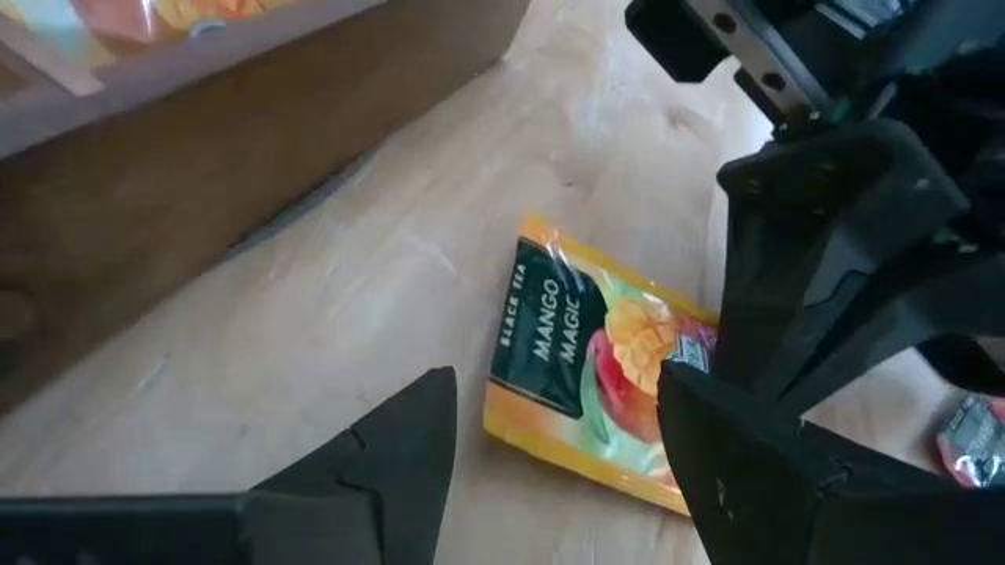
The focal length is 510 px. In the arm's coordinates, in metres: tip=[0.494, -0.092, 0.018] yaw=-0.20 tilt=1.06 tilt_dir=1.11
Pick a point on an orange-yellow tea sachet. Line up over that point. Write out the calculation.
Orange-yellow tea sachet: at (589, 369)
Spot straight below the gripper: (522, 404)
Gap right in the picture ~ 0.019 m
Gap up in the picture ~ 0.013 m
Picture right, in the arm's axes = (cos(yaw), sin(yaw)) = (cos(-0.20), sin(-0.20)) = (0.980, -0.199)
Picture up, in the arm's axes = (-sin(yaw), cos(yaw)) = (0.199, 0.980)
Move = gap right * picture right + gap up * picture up = 0.019 * (0.980, -0.199) + 0.013 * (0.199, 0.980) = (0.021, 0.009) m
Goal = tip + move = (0.494, -0.092) + (0.021, 0.009) = (0.515, -0.083) m
Length of the move = sqrt(0.021**2 + 0.009**2) = 0.023 m
Lined up already (within 0.02 m)? 0.023 >= 0.02, so no
